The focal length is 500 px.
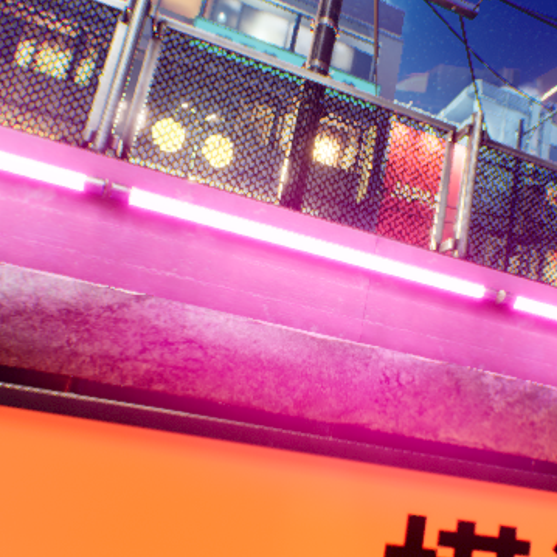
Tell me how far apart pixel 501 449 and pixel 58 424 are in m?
2.09

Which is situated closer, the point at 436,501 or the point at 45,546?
the point at 45,546

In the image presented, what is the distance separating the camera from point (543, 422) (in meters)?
2.50

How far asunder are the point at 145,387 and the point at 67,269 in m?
0.89

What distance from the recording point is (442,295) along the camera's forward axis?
310 centimetres

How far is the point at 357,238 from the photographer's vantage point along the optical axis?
9.97 feet

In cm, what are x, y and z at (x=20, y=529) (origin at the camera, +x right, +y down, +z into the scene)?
(-99, 98, 198)

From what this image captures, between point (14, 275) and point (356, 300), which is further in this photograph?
point (356, 300)

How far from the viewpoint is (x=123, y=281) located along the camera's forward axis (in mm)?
2694

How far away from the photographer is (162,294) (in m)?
2.72

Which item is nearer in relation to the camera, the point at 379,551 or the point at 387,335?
the point at 379,551

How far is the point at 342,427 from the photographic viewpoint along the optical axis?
244cm

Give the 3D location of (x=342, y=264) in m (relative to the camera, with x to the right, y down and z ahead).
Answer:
(0.40, -0.08, 2.98)

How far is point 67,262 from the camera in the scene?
265 cm

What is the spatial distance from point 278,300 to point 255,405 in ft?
2.59

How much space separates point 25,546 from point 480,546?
6.74 ft

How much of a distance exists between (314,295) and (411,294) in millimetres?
642

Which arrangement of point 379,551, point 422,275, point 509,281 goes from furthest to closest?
point 509,281 > point 422,275 > point 379,551

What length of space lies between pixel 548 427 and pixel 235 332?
1.75 metres

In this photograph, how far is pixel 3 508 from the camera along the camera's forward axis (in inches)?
78.1

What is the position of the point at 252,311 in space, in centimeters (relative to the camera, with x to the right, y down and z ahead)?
(-14, 19, 281)

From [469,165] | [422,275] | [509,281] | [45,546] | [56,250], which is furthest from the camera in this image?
[469,165]

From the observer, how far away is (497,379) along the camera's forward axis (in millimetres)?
2490
